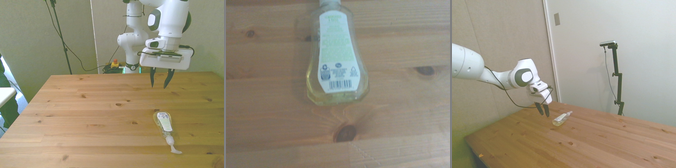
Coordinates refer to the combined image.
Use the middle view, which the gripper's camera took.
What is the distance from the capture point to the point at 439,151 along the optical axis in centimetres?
26.9

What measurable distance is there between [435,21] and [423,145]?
0.568 ft

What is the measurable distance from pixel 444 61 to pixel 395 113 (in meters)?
0.101

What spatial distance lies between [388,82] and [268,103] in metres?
0.154

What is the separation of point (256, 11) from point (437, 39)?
0.249 m

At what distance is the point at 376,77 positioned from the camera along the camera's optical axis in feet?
0.915

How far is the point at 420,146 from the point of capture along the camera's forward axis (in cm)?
26.9

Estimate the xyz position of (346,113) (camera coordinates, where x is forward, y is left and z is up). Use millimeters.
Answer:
(267, -13, -35)

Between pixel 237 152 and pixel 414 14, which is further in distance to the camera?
pixel 414 14

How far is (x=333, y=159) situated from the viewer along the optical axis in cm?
25.8

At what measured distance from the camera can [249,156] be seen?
250 mm

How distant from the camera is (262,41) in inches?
10.85

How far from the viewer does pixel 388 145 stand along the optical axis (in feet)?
0.873

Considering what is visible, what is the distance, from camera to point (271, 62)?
0.890ft

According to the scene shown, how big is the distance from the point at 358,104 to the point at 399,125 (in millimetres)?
59

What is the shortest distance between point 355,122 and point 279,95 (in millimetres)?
100

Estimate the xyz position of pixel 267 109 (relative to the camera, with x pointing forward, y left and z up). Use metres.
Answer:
(0.260, 0.085, -0.028)

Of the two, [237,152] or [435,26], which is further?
[435,26]

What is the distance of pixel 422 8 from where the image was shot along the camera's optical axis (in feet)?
1.004

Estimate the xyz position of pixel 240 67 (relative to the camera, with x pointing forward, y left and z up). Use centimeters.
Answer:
(26.6, 12.1, 2.3)
